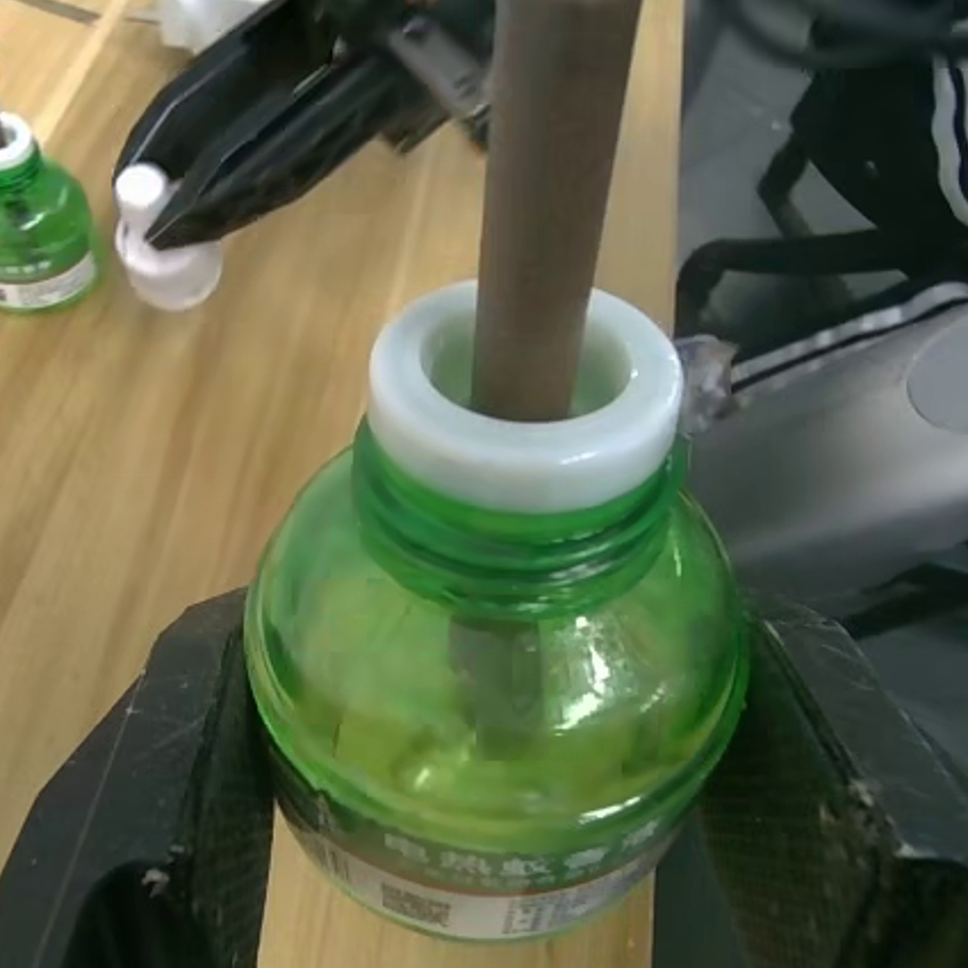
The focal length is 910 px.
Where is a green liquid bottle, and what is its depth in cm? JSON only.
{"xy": [17, 212], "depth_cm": 26.9}
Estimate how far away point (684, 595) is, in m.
0.07
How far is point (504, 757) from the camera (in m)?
0.07
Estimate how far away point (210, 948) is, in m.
0.06
